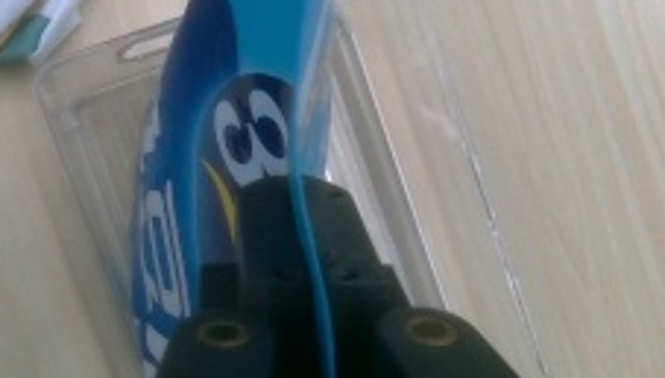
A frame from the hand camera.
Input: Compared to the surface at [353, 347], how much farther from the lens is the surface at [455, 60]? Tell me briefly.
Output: The gap is 267 millimetres.
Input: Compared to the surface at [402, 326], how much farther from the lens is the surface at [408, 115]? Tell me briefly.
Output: The gap is 265 millimetres.
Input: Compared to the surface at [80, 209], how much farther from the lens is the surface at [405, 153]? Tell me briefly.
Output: The gap is 45 millimetres.
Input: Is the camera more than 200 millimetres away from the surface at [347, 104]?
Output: Yes
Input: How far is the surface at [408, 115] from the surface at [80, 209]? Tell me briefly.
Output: roughly 173 millimetres
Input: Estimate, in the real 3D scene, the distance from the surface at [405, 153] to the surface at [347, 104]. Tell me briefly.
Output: Somewhere around 40 millimetres.
